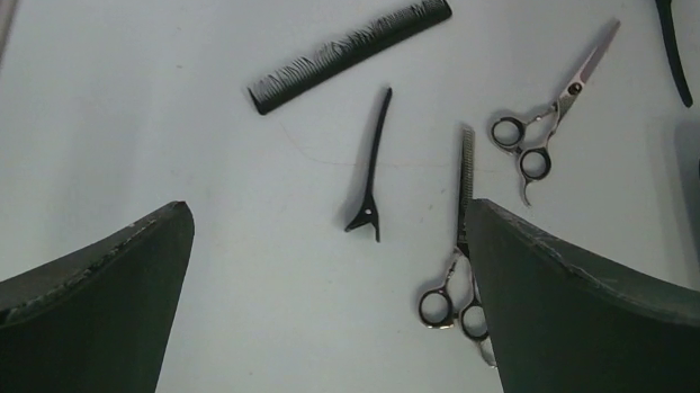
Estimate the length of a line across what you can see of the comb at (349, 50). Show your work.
Physical size ≈ 17.2 cm
Opposite edges: (252, 101), (445, 0)
Size in the image = sqrt((445 - 252)^2 + (101 - 0)^2) = 218 px
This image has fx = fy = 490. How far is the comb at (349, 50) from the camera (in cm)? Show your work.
Distance = focal length * physical size / size in the image = 490 * 17.2 / 218 = 38.7 cm
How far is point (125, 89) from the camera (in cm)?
37.5
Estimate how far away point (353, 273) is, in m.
0.34
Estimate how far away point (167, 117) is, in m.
0.37
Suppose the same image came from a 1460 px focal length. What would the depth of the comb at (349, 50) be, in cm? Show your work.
Distance = focal length * physical size / size in the image = 1460 * 17.2 / 218 = 115.2 cm
